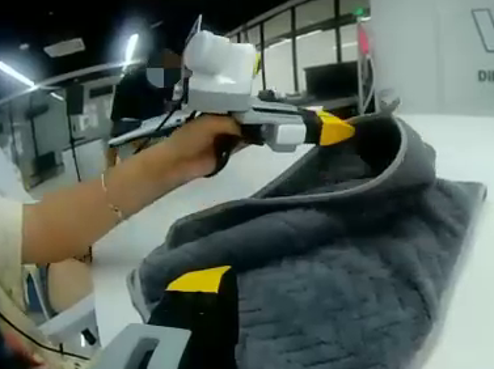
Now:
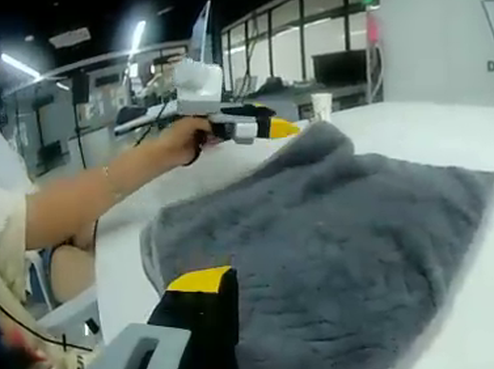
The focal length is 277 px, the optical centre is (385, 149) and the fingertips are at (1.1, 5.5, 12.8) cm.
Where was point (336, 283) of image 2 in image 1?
[328, 302]
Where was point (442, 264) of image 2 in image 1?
[432, 278]
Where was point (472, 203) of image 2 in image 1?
[457, 215]
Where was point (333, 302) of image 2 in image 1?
[328, 322]
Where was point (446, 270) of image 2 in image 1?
[436, 283]
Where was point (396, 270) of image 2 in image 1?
[387, 286]
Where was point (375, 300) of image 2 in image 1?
[370, 317]
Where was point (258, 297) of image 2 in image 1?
[252, 323]
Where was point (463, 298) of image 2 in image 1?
[456, 311]
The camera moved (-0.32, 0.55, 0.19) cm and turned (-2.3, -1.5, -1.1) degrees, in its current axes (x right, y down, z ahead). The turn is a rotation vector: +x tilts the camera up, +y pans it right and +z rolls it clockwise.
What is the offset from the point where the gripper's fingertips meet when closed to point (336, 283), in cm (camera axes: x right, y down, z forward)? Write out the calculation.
Match in image 1: (328, 302)
Lens distortion: too large to triangulate
Estimated depth ≈ 18.6 cm
Right of the camera ≈ -3.7 cm
Down from the camera ≈ 9.9 cm
From the fingertips = (right, down, depth) − fingertips = (-3.7, 9.9, 18.6) − (1.1, 5.5, 12.8) = (-4.8, 4.4, 5.8) cm
If I closed now, would that point be between the fingertips? no
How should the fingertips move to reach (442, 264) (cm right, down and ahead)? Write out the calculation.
Match in image 1: (432, 278)
Lens distortion: too large to triangulate
Estimated depth ≈ 20.2 cm
Right of the camera ≈ 4.5 cm
Down from the camera ≈ 9.1 cm
From the fingertips = (right, down, depth) − fingertips = (4.5, 9.1, 20.2) − (1.1, 5.5, 12.8) = (3.4, 3.6, 7.4) cm
If I closed now, would that point be between the fingertips? no
